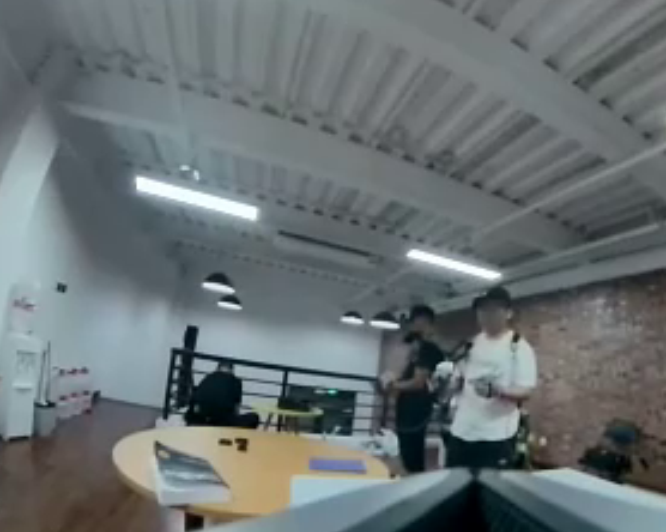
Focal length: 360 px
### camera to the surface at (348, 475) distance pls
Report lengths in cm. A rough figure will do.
114 cm

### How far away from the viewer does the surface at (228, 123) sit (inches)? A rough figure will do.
109 in

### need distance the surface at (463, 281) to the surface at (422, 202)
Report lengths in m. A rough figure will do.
2.14 m

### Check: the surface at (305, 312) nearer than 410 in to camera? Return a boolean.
true

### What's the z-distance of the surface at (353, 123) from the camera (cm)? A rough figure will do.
274 cm

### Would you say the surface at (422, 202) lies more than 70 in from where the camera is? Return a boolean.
true

